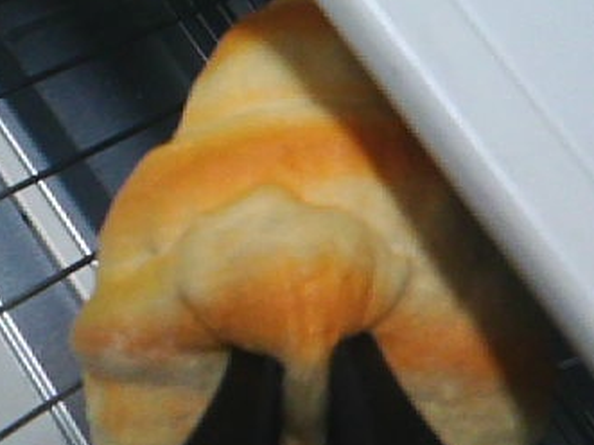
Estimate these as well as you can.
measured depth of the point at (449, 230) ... 11.8 cm
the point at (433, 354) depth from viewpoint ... 11.5 cm
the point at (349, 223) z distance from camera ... 11.2 cm
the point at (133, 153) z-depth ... 26.2 cm
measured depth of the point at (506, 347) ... 12.0 cm
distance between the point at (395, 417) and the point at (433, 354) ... 2.4 cm
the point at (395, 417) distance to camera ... 9.2 cm
